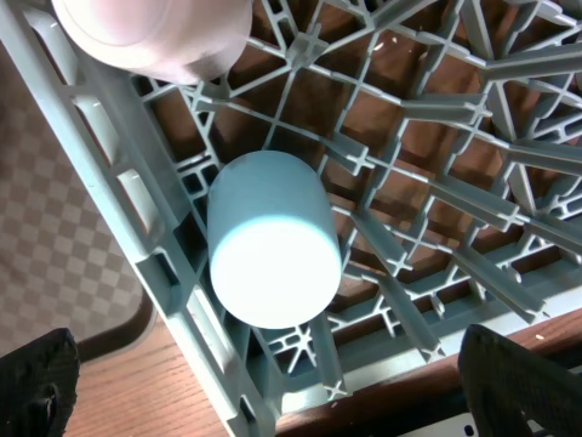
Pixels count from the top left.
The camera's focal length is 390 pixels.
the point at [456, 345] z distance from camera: 0.275 m
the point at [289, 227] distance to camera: 0.165 m
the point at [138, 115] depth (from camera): 0.221 m
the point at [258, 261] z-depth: 0.167 m
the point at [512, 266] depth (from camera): 0.293 m
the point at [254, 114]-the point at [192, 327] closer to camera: the point at [192, 327]
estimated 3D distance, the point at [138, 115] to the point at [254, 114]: 0.067 m
